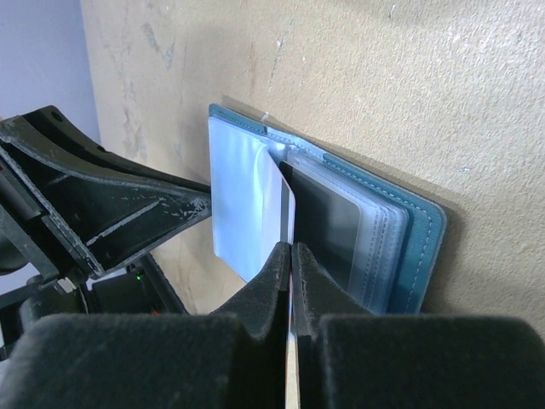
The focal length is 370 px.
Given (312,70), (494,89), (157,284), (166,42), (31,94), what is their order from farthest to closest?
(31,94) → (157,284) → (166,42) → (312,70) → (494,89)

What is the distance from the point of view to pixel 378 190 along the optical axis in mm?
128

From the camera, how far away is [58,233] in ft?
0.705

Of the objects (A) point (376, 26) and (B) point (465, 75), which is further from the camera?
(A) point (376, 26)

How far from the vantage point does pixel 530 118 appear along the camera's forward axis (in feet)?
0.291

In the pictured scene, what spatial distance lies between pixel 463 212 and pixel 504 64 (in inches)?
1.67

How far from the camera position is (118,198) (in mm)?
225

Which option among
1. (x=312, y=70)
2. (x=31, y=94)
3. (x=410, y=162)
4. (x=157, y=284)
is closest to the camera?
(x=410, y=162)

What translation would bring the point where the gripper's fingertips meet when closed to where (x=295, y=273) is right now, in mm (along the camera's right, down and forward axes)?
(-1, 3, -40)

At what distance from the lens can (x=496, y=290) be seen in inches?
4.13

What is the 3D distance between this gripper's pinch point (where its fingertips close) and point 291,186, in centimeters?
2.7

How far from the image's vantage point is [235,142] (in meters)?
0.193

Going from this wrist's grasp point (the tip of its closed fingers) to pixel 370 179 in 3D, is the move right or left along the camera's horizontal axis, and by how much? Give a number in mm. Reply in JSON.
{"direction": "right", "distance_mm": 28}

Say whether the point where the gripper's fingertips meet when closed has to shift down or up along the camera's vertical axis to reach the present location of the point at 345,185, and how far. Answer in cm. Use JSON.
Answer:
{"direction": "up", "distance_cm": 2.5}

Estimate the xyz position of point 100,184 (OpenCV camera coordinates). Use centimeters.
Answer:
(-10.0, -1.1, 22.0)

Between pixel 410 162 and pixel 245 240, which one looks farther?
pixel 245 240

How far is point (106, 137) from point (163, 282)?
0.248 meters

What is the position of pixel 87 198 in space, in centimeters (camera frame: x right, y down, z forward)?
(-10.7, -0.3, 22.1)

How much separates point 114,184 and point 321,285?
0.536 feet

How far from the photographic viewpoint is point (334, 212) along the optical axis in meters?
0.138

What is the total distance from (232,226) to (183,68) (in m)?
0.125

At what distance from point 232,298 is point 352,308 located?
2.8cm

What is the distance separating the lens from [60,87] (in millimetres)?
578

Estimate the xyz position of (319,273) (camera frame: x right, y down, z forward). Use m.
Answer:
(0.014, 0.020, 0.105)

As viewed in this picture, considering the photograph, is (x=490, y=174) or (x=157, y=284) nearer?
(x=490, y=174)

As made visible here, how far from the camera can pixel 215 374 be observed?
32mm

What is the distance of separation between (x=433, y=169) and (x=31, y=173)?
7.97 inches
